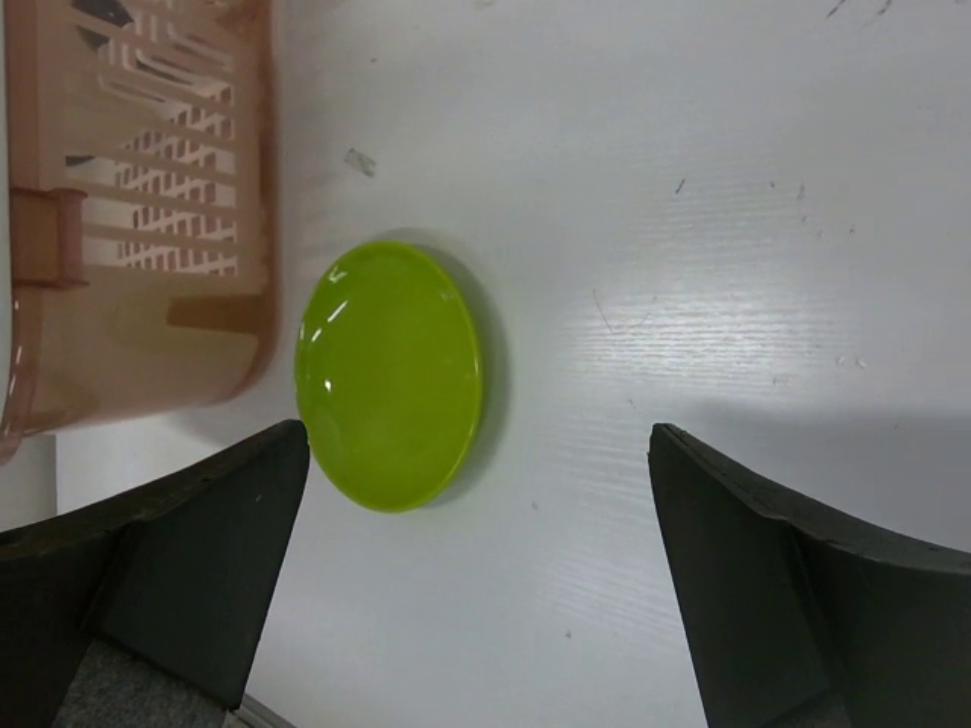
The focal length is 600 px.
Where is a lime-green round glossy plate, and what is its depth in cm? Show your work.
Position in the image: (389, 370)
Opposite edges: (379, 241), (397, 509)
Size in pixels = √((397 − 379)² + (509 − 241)²) = 269 px
True size ≈ 14.7 cm
Distance from the camera = focal length × true size ÷ size in pixels = 600 × 14.7 ÷ 269 = 32.8 cm
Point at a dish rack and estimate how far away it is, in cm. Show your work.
Position in the image: (140, 99)
Opposite edges: (11, 230), (273, 230)
Size in pixels = 273 − 11 = 262 px
True size ≈ 15.3 cm
Distance from the camera = focal length × true size ÷ size in pixels = 600 × 15.3 ÷ 262 = 35.0 cm
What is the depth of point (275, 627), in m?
0.428
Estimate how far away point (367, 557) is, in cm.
36.4
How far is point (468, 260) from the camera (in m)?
0.312
